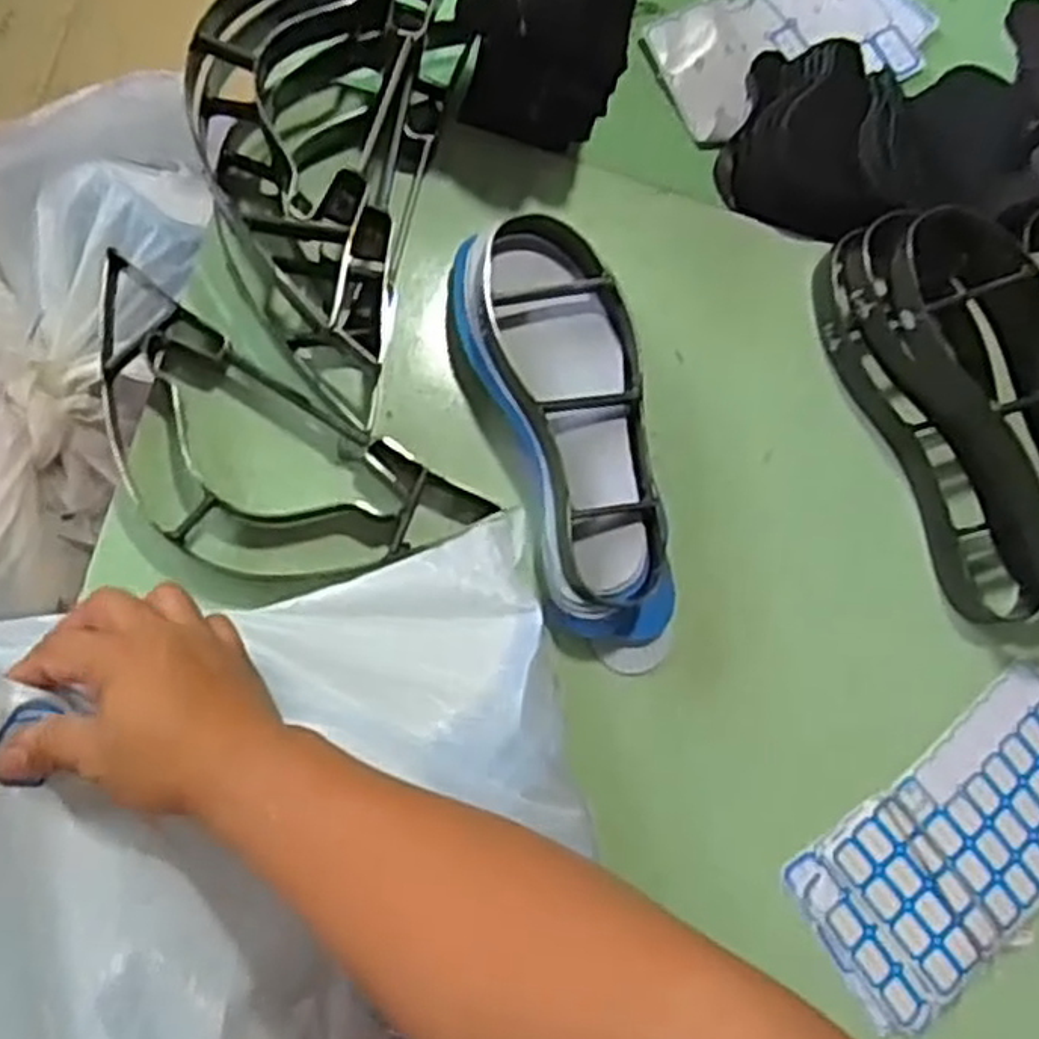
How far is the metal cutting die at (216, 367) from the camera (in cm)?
60.6
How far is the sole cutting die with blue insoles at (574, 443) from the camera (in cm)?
63.0
